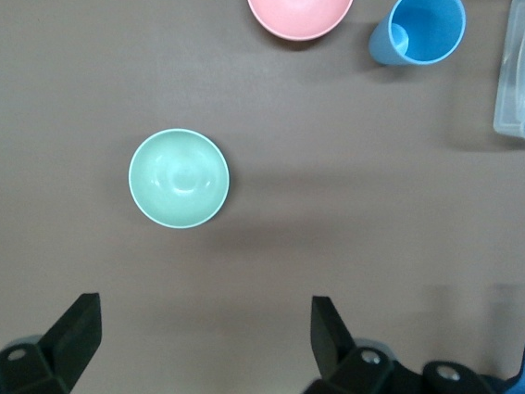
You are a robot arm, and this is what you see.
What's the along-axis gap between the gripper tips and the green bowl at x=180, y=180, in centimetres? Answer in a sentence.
Along the gripper's pointing direction, the green bowl at x=180, y=180 lies ahead of the fingertips by 36.3 cm.
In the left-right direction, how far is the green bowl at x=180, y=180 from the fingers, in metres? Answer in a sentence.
Measured left/right from the fingertips, the green bowl at x=180, y=180 sits 0.063 m to the left.
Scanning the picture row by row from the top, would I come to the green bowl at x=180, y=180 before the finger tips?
Yes.
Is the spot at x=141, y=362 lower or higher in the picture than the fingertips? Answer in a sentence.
The spot at x=141, y=362 is lower in the picture.
